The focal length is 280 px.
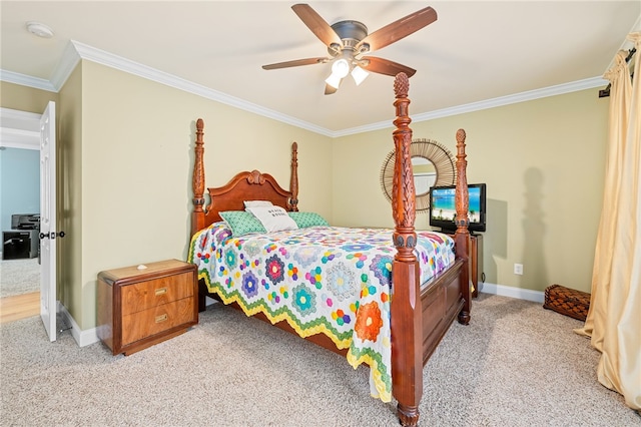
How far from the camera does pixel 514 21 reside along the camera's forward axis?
1967 mm

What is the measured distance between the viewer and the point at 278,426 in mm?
1467

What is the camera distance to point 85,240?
234 centimetres

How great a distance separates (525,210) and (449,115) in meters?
1.55

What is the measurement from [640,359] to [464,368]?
921 millimetres

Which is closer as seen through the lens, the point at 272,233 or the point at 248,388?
the point at 248,388

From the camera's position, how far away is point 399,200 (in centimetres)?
153

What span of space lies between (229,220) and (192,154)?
0.86 metres

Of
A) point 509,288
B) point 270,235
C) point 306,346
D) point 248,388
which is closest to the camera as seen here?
point 248,388

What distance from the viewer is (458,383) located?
1803mm

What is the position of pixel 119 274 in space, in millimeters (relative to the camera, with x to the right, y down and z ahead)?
(-1634, 493, 2273)

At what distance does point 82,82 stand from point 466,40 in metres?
3.13

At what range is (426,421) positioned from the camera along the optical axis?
1498 millimetres

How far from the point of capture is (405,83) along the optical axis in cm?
150

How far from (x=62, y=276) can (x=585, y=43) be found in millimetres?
5212

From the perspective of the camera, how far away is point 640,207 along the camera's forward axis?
5.44 ft

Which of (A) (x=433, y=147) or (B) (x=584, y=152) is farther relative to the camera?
(A) (x=433, y=147)

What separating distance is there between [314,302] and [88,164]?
2206 mm

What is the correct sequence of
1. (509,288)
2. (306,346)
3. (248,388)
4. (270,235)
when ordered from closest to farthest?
(248,388) → (306,346) → (270,235) → (509,288)

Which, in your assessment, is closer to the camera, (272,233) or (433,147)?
(272,233)

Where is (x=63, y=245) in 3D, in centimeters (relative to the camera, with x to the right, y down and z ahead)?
(-257, 32, 280)

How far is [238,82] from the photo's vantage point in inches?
118

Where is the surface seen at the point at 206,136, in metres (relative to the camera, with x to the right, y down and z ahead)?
(-1.30, -0.88, 3.20)
